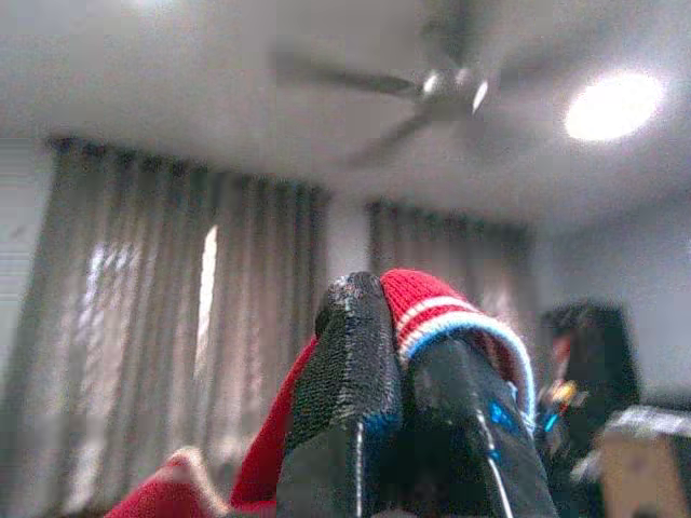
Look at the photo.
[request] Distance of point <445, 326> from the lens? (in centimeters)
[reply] 6.6 cm
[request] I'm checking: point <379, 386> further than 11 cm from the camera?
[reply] no
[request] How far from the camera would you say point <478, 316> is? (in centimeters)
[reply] 6.9 cm
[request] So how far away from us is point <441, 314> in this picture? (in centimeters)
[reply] 6.9 cm
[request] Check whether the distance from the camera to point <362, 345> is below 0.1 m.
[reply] yes
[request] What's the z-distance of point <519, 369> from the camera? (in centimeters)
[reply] 7.3 cm
